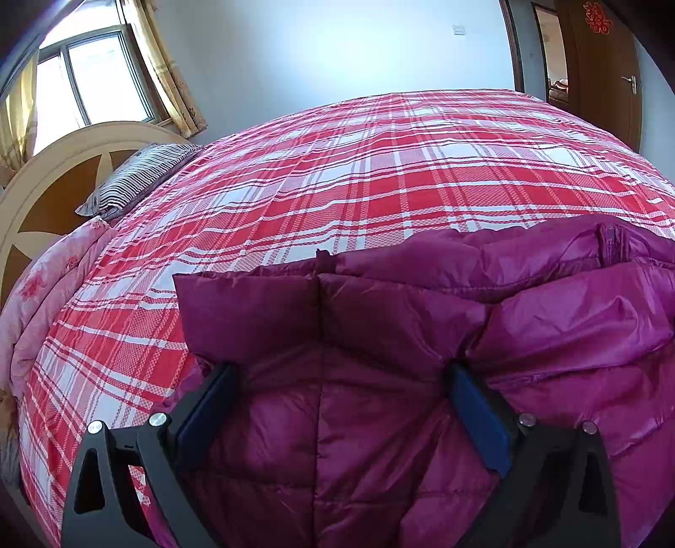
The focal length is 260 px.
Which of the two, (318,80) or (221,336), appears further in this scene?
(318,80)

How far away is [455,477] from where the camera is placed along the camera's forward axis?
0.067m

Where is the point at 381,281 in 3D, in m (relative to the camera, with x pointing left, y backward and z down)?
(-0.016, -0.102, -0.004)

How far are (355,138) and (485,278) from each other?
0.395 meters

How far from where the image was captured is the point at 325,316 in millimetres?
105

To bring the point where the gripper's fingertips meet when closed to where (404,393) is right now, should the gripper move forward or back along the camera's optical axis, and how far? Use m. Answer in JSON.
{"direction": "back", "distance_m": 0.034}

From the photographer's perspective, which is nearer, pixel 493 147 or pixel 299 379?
pixel 299 379

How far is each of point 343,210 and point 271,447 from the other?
0.676 feet

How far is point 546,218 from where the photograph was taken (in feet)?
0.536

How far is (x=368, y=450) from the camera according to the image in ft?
0.267

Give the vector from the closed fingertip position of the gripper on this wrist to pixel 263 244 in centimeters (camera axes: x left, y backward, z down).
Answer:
(7.3, -10.6, -7.8)

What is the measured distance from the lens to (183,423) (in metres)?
0.061

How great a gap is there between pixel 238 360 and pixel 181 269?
19.8cm

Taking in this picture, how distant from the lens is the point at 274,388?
10.2 centimetres

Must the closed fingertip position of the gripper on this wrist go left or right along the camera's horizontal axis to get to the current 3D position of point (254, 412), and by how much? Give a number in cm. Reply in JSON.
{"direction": "left", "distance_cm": 3.5}

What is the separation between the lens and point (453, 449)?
0.076m

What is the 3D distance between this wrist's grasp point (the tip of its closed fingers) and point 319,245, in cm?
10.7

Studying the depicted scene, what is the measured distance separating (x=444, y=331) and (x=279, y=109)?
85.53 inches

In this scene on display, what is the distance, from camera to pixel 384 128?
39.6 cm

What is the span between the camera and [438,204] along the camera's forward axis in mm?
203

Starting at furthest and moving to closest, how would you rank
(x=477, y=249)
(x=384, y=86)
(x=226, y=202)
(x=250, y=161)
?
1. (x=384, y=86)
2. (x=250, y=161)
3. (x=226, y=202)
4. (x=477, y=249)

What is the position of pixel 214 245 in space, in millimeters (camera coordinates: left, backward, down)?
(140, -263, -51)

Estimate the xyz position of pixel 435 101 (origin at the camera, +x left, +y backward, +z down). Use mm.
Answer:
(-277, -573, -552)

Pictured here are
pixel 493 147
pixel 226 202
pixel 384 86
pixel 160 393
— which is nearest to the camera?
pixel 160 393

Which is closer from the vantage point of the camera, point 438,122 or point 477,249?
point 477,249

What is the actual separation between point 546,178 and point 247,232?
336mm

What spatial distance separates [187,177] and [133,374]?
2.142 ft
